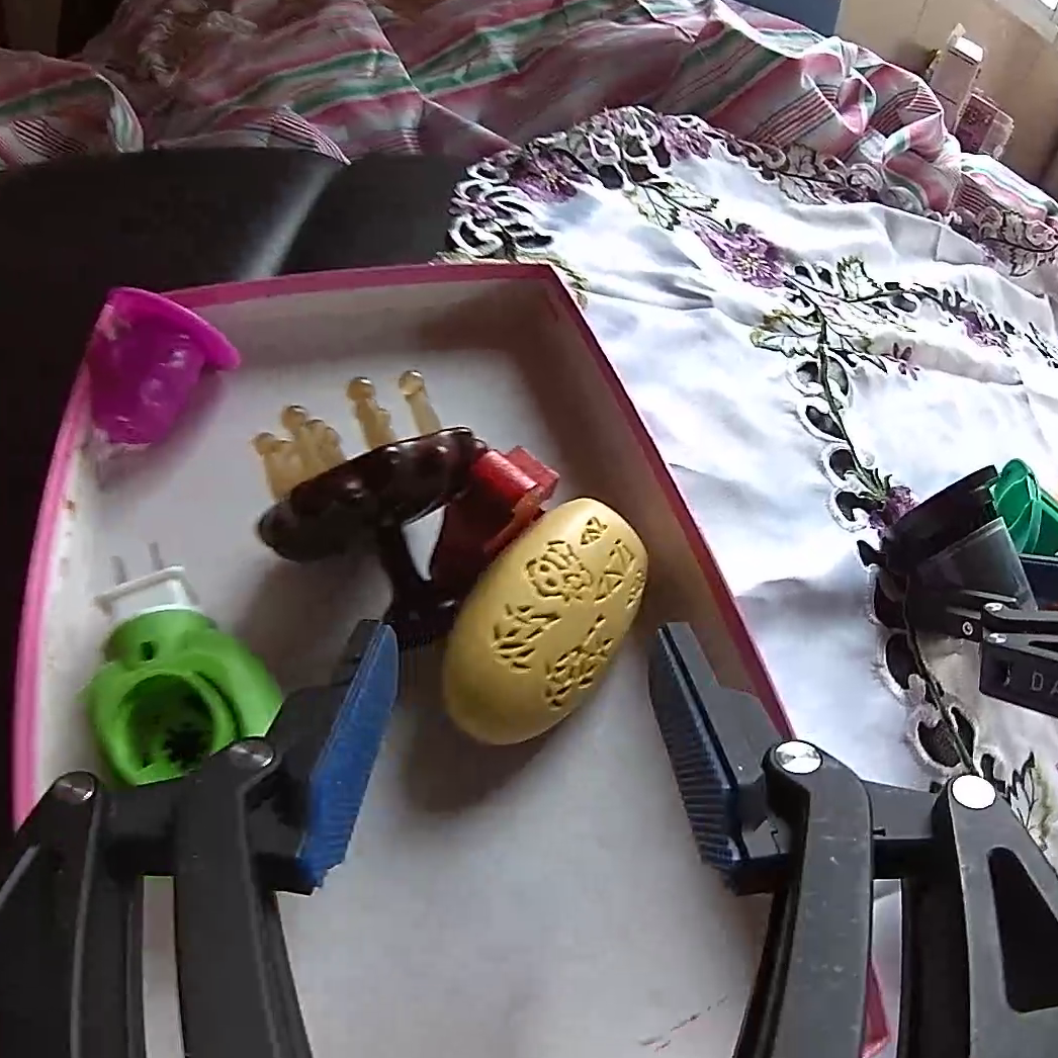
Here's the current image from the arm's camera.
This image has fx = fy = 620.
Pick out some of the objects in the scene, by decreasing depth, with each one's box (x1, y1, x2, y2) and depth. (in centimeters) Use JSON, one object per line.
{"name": "red plastic object", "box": [430, 447, 559, 597], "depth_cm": 15.6}
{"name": "yellow oval soap", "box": [443, 499, 647, 744], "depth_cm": 14.7}
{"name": "green plastic toy", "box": [85, 567, 282, 786], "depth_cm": 11.6}

